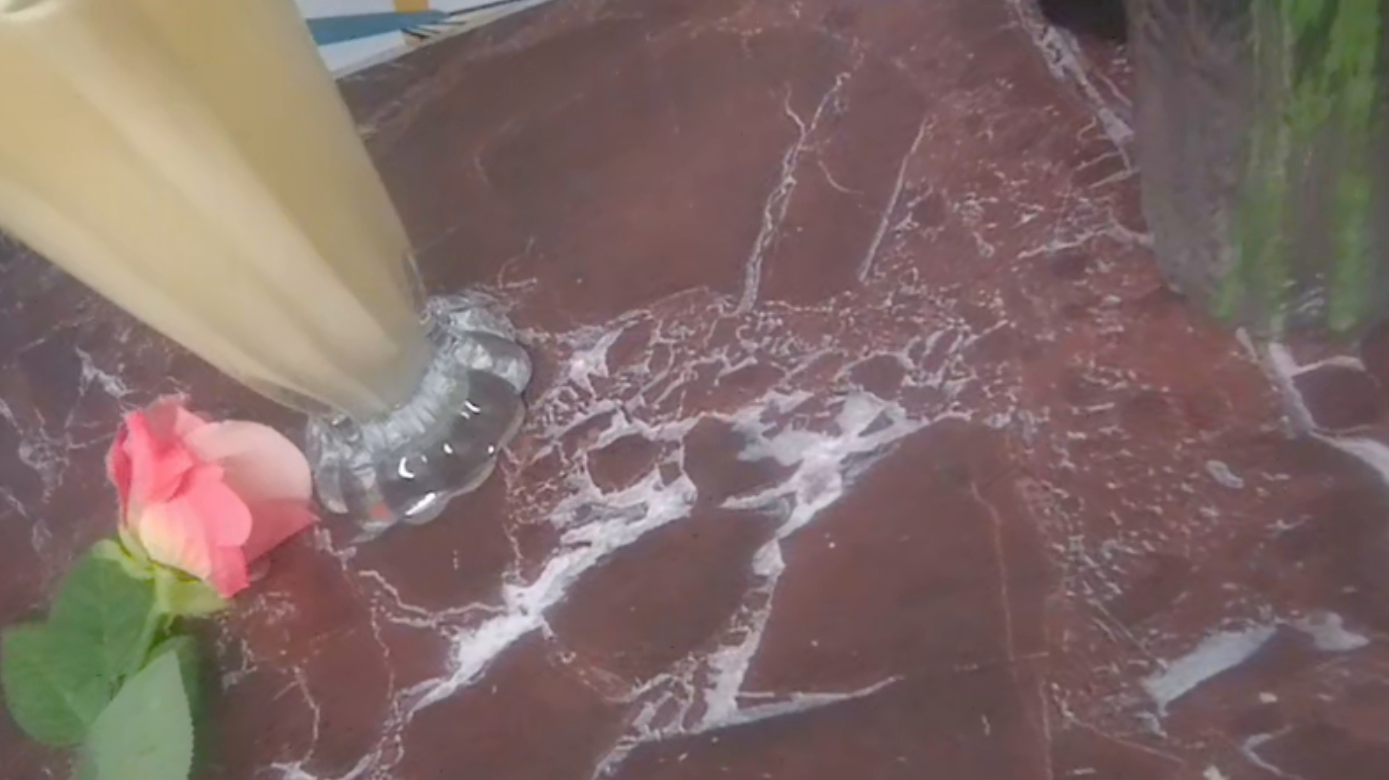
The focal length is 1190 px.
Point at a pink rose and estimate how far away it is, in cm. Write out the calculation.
Position in the image: (218, 491)
Opposite edges: (115, 445), (294, 535)
Apparent size = sqrt((294 - 115)**2 + (535 - 445)**2) = 200 px
Actual size ~ 7.0 cm
Distance = focal length * actual size / apparent size = 1190 * 7.0 / 200 = 41.6 cm
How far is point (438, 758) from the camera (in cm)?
37.1
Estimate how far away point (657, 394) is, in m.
0.41
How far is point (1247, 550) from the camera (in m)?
0.30
